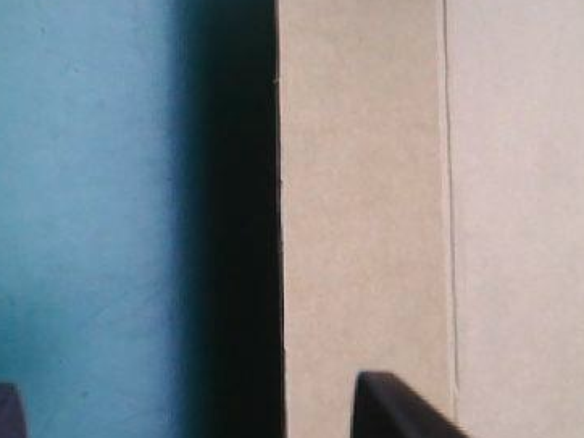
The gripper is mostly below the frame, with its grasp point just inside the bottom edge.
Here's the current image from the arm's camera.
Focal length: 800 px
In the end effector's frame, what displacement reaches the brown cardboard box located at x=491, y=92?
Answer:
115 mm to the right, then 13 mm up, then 196 mm forward
